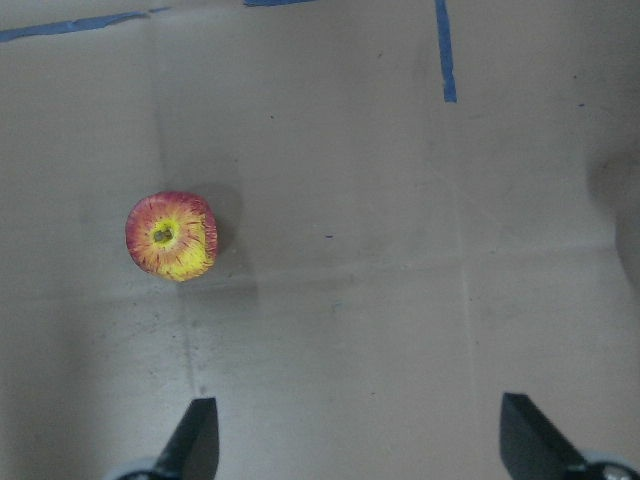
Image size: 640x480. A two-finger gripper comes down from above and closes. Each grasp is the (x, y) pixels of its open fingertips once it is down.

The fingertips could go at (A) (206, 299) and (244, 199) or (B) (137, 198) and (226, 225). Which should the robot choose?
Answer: B

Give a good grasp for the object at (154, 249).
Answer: [[170, 181], [182, 293]]

